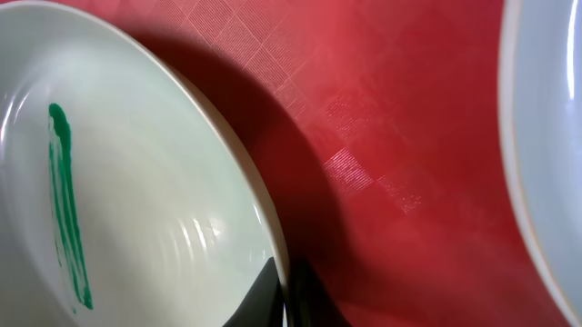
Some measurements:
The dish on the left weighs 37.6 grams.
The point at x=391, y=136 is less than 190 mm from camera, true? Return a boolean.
True
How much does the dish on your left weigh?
37.6 grams
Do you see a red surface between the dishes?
Yes, the surface between them is red.
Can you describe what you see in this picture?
I see a white dish with a green streak on the left and part of another white dish on the right, both over a red surface, with dark gripper tips at the bottom edge.
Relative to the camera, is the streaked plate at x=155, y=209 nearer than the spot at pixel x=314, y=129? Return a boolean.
False
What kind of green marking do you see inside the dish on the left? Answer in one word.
Streak
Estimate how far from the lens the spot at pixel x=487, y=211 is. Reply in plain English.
That's 74 mm.
